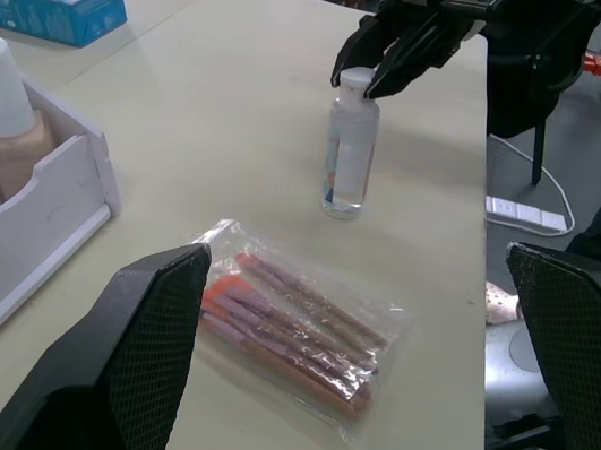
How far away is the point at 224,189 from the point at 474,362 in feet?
0.663

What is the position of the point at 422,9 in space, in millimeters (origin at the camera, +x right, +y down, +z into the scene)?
(75, -133, 268)

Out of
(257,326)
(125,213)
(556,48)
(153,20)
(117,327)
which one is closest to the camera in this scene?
(117,327)

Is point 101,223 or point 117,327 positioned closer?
point 117,327

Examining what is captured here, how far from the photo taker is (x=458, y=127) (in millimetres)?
413

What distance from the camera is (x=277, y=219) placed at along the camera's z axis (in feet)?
1.023

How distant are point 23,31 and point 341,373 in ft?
1.570

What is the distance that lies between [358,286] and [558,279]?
0.644ft

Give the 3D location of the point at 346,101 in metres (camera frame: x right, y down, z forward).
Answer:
(0.028, -0.074, 0.264)

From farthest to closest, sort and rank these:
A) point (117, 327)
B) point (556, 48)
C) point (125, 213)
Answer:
point (556, 48)
point (125, 213)
point (117, 327)

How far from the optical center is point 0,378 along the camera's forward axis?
0.223 metres

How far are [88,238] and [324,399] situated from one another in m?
0.174

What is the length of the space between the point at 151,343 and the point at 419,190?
0.301 meters

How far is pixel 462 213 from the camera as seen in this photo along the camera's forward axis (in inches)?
13.01

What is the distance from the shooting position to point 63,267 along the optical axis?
0.272 meters

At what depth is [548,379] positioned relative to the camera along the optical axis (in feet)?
0.275

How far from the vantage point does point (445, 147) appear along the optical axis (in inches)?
15.31

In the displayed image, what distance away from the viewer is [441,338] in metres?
0.253

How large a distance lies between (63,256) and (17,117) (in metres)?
0.081

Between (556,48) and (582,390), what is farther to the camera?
(556,48)

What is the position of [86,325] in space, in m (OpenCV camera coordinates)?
(-0.032, 0.015, 0.067)

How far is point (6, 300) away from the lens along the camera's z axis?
24.0 cm

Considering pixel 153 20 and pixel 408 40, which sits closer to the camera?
pixel 408 40
